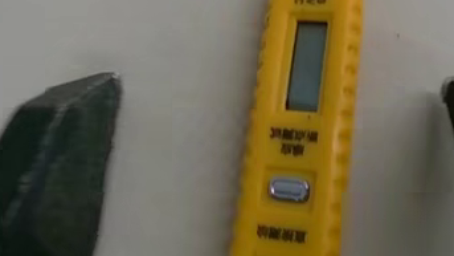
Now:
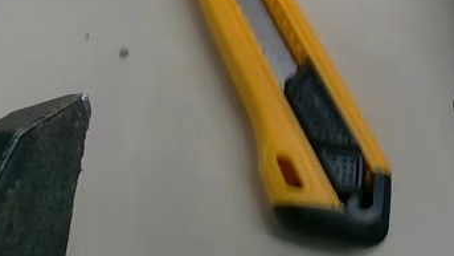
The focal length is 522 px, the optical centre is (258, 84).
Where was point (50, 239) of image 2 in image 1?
on the gripper
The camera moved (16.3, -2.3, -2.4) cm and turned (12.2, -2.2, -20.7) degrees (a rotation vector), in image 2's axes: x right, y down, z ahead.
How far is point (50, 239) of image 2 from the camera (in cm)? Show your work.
In image 1: it moves with the camera, so can't triangulate
Estimated depth ≈ 7.8 cm
